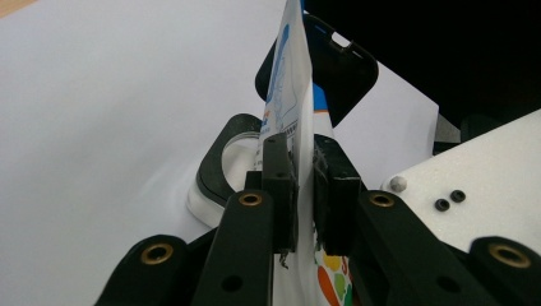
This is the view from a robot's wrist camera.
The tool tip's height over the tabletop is 0.163m.
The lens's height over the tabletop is 0.255m.
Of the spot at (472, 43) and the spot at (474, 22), the spot at (474, 22) is higher.
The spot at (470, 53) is 0.064m above the tabletop.
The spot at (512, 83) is 0.068m above the tabletop.
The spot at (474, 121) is 0.051m above the tabletop.
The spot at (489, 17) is 0.117m above the tabletop.
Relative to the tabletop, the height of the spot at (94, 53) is 0.000m.
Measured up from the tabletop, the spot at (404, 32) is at 0.031m.
